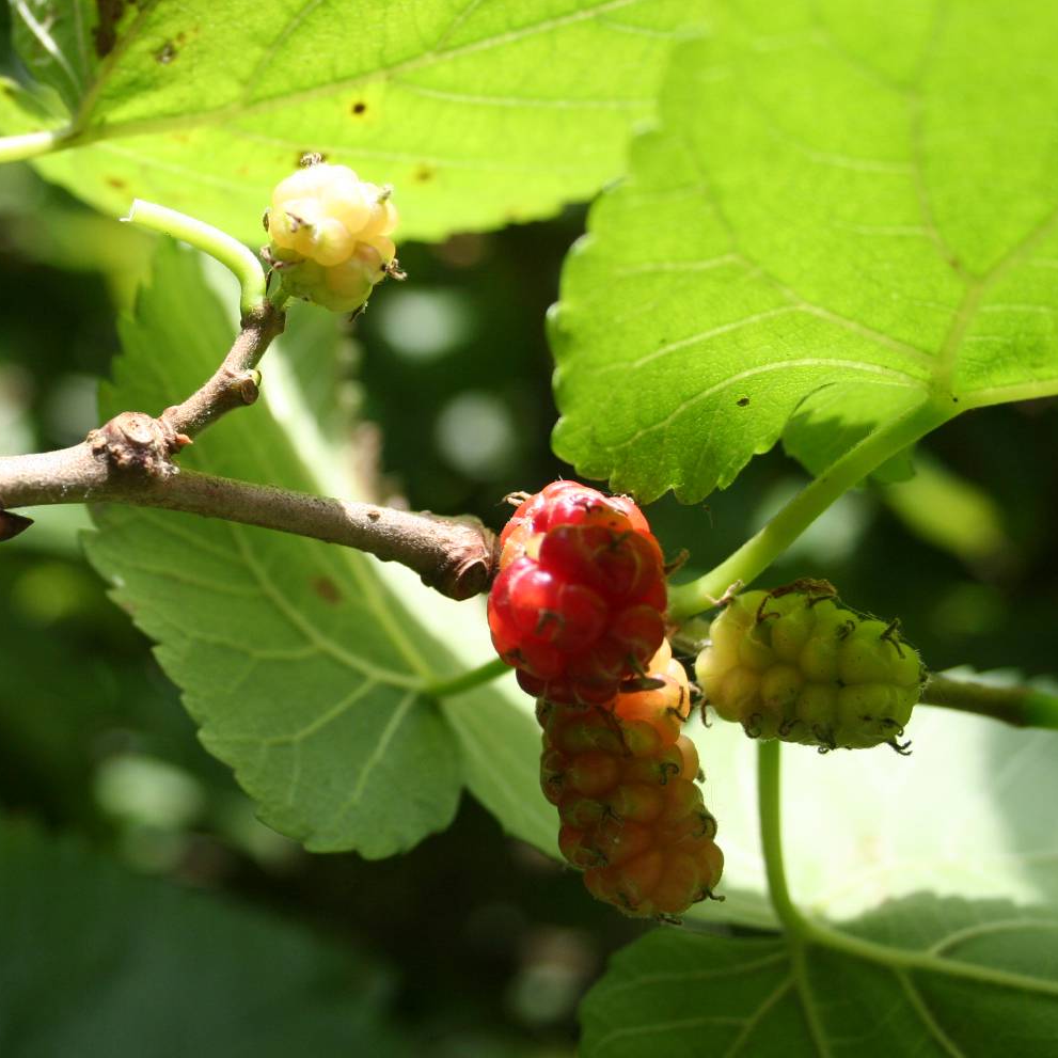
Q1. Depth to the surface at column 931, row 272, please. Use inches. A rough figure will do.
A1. roughly 5 in

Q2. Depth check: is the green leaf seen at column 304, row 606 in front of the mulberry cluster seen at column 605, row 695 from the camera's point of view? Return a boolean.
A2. false

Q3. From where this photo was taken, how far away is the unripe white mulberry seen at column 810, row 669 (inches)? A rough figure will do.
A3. roughly 6 in

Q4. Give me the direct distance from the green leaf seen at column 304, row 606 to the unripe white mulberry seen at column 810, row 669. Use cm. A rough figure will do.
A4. roughly 5 cm

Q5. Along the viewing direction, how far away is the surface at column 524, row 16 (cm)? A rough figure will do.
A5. roughly 17 cm

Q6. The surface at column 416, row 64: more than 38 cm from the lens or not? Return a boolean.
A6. false

